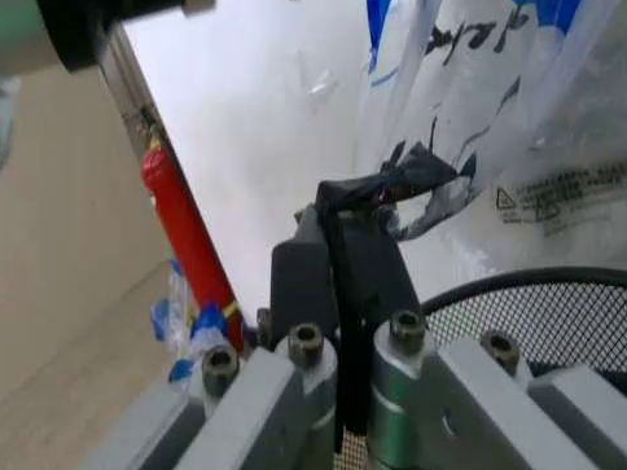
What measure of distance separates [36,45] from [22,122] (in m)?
2.036

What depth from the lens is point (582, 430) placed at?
0.232 feet

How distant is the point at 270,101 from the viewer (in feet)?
2.108

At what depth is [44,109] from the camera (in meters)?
1.801

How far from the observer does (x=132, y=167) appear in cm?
207.5

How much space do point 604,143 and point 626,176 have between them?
0.073ft

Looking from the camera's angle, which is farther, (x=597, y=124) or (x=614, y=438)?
(x=597, y=124)

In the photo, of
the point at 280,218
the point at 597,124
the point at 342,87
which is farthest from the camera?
the point at 280,218

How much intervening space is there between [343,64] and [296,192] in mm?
202

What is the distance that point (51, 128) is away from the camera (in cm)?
182.4

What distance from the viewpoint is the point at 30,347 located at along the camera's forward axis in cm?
181.4

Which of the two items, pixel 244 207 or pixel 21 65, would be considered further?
pixel 244 207

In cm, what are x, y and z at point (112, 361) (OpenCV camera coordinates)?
(-80.3, 37.8, 161.4)

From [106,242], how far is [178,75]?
4.844ft

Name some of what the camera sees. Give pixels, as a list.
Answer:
- trash bin (575, 323)

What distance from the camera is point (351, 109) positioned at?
1.813ft

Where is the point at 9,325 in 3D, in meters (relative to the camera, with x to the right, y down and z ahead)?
(-1.349, 0.303, 1.757)

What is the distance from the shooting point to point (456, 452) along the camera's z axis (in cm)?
7.7
